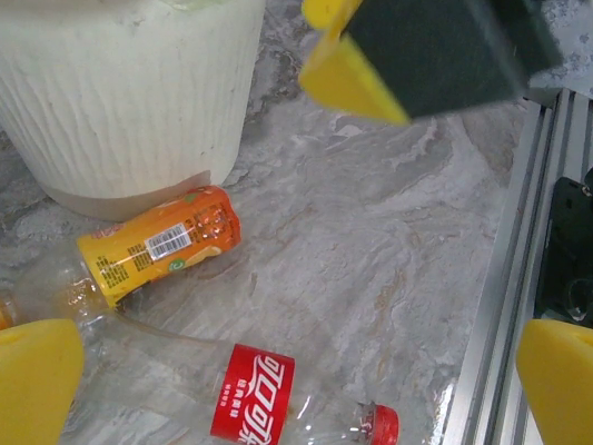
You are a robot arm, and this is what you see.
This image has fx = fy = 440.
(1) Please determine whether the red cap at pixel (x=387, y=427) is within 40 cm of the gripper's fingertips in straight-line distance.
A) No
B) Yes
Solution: B
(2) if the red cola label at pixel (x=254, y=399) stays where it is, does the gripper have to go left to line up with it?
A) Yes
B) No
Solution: A
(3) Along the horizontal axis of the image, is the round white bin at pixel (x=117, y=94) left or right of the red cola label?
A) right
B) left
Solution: B
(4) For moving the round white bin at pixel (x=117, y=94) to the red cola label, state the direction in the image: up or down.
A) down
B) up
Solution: A
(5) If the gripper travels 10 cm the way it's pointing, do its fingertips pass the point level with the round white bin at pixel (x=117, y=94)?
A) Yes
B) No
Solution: B
